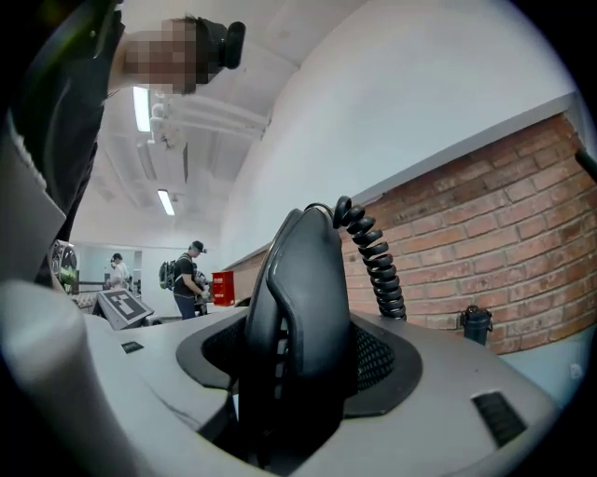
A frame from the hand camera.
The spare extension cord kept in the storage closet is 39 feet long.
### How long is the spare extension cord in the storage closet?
39 feet

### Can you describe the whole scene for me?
This is a wide, fisheye view of an indoor room with white upper walls, strip lights on the ceiling and brickwork along the right side. A black and grey device fills the foreground, and someone with a blurred face leans in at the upper left. Other people stand in the background, near a red object.

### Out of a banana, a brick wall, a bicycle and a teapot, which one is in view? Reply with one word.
Wall

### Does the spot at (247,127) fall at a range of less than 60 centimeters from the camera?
No.

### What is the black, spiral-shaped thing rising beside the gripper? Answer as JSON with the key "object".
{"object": "coiled cable"}

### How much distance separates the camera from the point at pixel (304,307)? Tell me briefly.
Depth: 8.0 centimeters.

